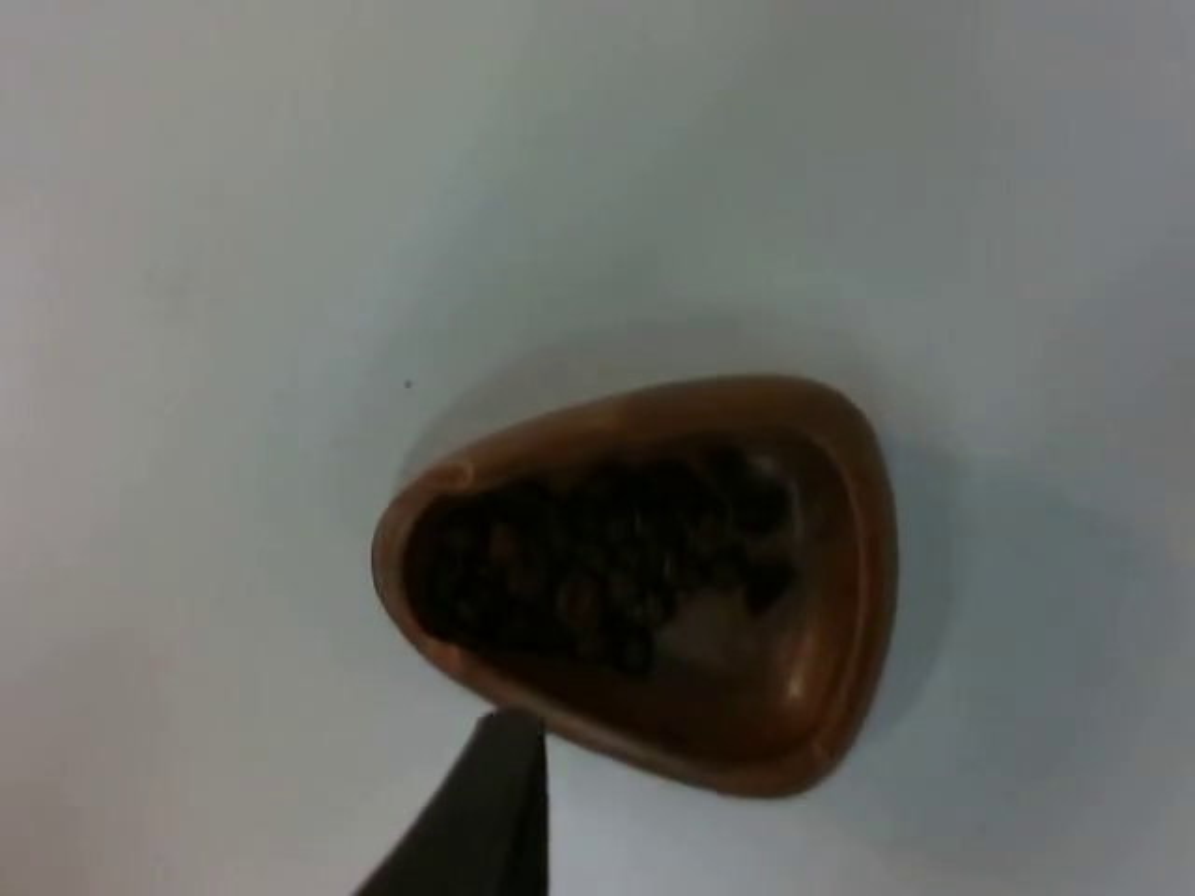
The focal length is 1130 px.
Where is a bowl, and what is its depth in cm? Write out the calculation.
Location: (749, 708)
Edges: (376, 587), (893, 587)
Apparent span = 893 - 376 = 517 px
Real span ≈ 9.3 cm
Distance from the camera = focal length · real span / apparent span = 1130 · 9.3 / 517 = 20.3 cm
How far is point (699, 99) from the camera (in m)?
0.222
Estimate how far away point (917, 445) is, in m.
0.226
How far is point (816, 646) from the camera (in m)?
0.210
